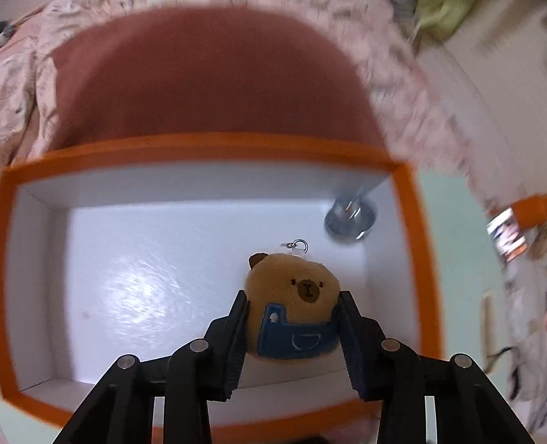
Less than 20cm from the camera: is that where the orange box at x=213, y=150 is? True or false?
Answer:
true
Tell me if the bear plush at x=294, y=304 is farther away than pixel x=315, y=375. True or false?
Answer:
false
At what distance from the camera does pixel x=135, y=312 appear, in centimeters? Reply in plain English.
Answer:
Pixel x=135, y=312 has a depth from the camera of 13.1cm.
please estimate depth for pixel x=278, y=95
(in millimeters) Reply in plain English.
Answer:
Seen from the camera, pixel x=278, y=95 lies at a depth of 150mm.
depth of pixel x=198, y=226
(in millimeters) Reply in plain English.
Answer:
The camera is separated from pixel x=198, y=226 by 155mm.
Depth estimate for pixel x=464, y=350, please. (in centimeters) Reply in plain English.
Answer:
Pixel x=464, y=350 is at a depth of 16.5cm.
